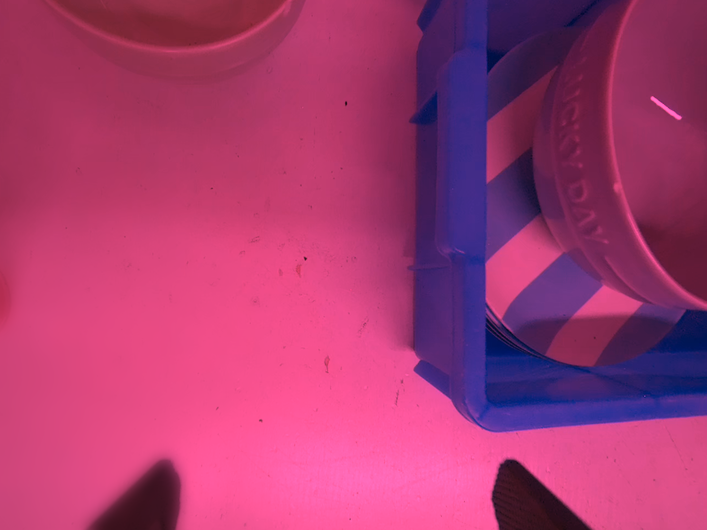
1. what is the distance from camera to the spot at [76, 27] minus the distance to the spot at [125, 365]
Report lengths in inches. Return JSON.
{"estimate_in": -2.3}
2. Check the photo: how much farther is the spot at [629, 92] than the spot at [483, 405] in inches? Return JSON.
{"estimate_in": 2.7}
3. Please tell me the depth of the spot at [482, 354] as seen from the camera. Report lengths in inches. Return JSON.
{"estimate_in": 6.7}
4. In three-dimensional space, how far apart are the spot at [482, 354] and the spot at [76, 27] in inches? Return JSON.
{"estimate_in": 9.2}
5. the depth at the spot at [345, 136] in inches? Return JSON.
{"estimate_in": 10.3}
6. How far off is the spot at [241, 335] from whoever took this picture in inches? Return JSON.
{"estimate_in": 9.5}
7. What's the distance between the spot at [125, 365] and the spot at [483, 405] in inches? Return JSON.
{"estimate_in": 8.3}
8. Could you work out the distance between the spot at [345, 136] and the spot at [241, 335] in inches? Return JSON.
{"estimate_in": 5.8}
